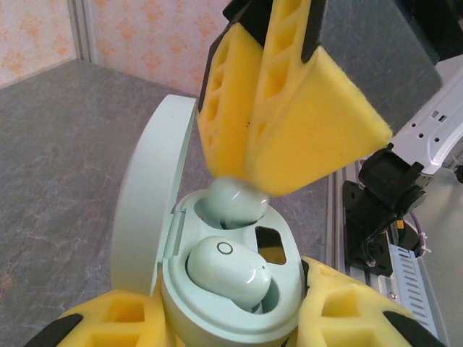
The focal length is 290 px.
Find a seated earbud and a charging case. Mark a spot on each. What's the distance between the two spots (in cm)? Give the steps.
Seated earbud: pixel (227, 269), depth ≈ 6.9 cm
Charging case: pixel (156, 234), depth ≈ 6.5 cm
Difference in the image plane ≈ 1.9 cm
Depth difference = 6.9 - 6.5 = 0.4 cm
Total distance = sqrt(difference in the image plane^2 + depth difference^2) = sqrt(1.9^2 + 0.4^2) = 1.9 cm
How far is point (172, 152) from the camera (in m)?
0.070
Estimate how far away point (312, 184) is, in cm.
55.0
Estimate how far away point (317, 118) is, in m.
0.071
